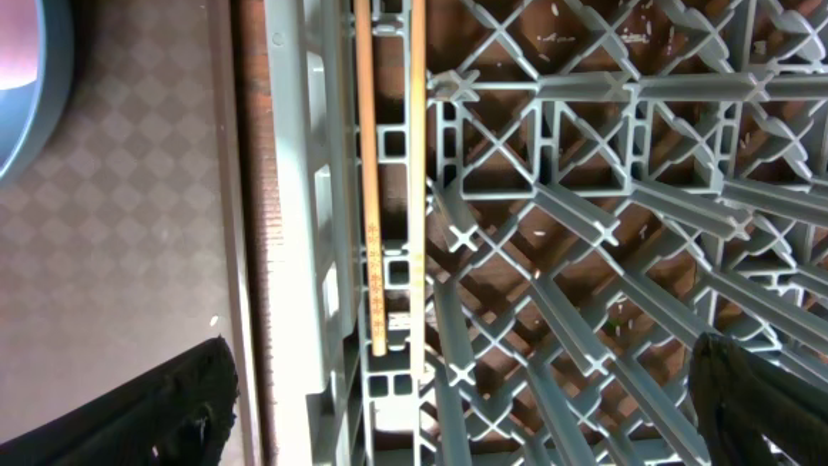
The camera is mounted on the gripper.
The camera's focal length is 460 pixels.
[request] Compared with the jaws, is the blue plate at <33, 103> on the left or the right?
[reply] Left.
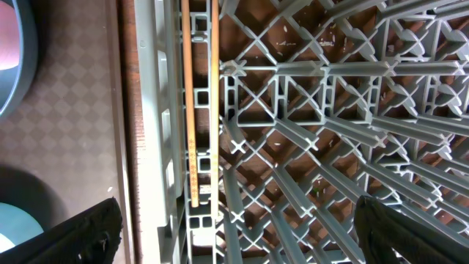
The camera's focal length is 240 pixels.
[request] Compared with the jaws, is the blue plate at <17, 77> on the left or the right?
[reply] Left.
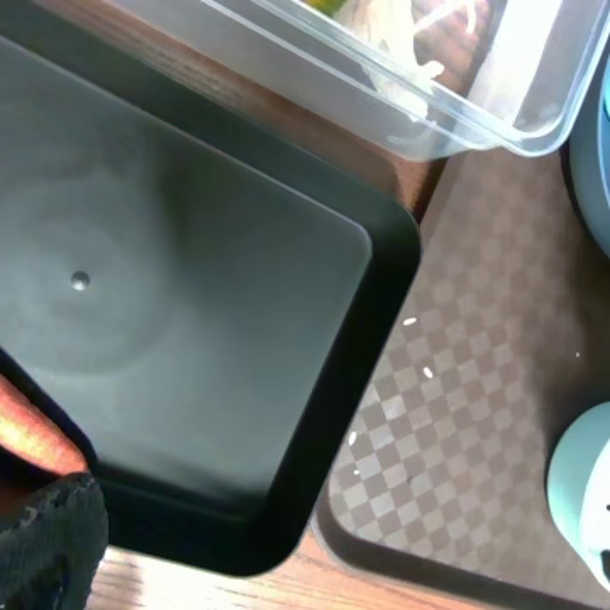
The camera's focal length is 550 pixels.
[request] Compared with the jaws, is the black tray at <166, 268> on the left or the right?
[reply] Left.
